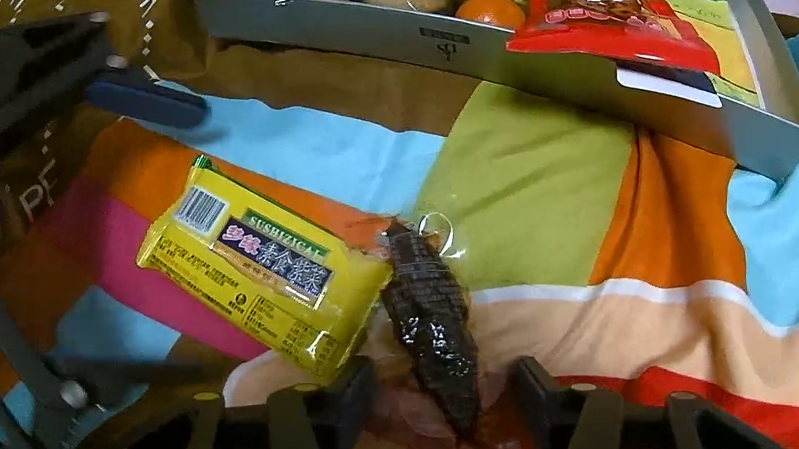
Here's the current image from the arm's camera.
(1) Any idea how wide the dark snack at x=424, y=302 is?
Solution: approx. 25 millimetres
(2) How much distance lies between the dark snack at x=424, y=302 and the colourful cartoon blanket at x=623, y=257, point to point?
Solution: approx. 77 millimetres
